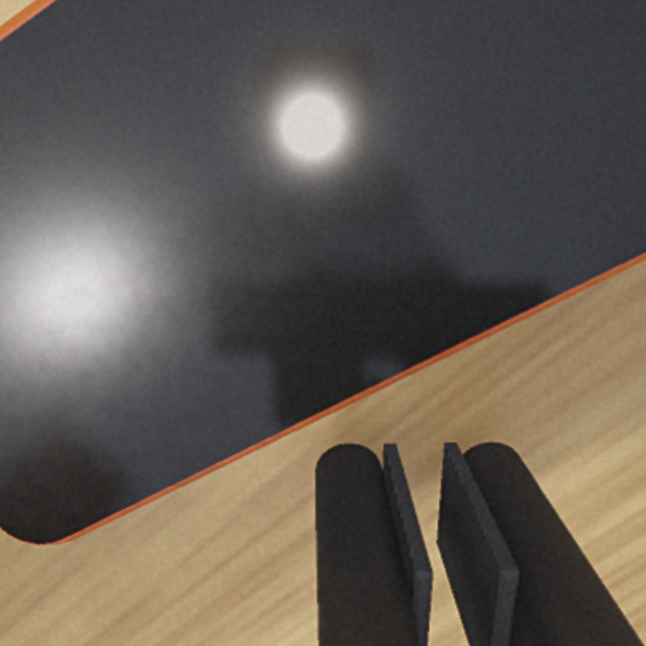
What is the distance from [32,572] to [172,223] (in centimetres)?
8.2

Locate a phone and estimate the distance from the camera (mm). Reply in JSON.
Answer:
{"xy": [298, 155], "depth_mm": 67}

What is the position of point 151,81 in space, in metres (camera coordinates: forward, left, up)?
(0.063, 0.022, 0.031)

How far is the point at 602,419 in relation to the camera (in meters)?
0.093

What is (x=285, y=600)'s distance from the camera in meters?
0.108

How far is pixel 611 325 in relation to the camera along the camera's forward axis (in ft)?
0.282

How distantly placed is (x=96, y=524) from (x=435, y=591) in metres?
0.067

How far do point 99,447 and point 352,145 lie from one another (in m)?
0.062

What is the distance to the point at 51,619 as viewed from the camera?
109 millimetres

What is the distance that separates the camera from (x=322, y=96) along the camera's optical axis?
6.4 cm

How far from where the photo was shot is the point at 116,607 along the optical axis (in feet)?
0.355

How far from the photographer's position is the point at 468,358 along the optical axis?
8.8 centimetres

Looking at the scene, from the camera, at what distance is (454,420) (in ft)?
0.303

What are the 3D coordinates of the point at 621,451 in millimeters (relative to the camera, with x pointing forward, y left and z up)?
(95, -53, -23)
